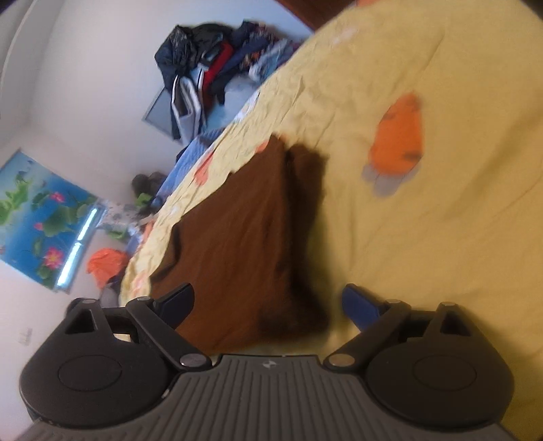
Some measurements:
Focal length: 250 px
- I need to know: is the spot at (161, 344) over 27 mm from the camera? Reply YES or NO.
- YES
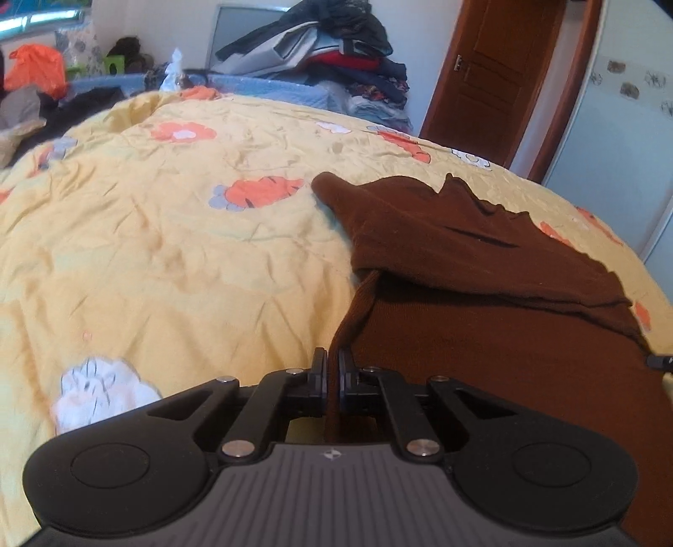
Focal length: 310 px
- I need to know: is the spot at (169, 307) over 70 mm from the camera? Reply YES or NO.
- YES
